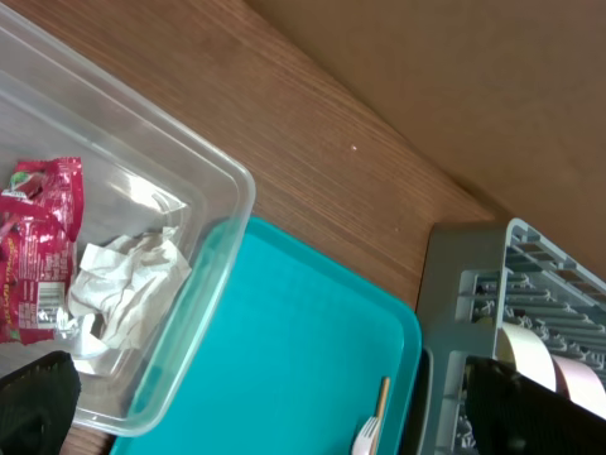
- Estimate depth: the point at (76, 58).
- Close to 9.8 inches.
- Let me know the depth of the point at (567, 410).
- The camera is 2.8 inches from the point at (567, 410).
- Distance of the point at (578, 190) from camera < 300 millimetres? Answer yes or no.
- no
